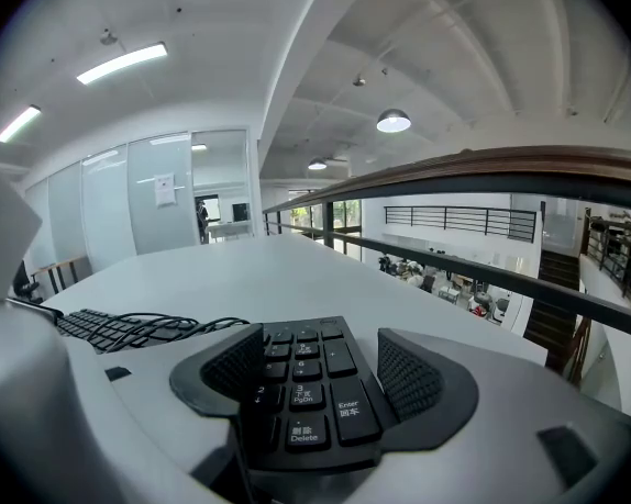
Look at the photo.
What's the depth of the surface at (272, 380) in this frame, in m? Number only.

0.079

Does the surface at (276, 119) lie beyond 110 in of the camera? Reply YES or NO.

NO

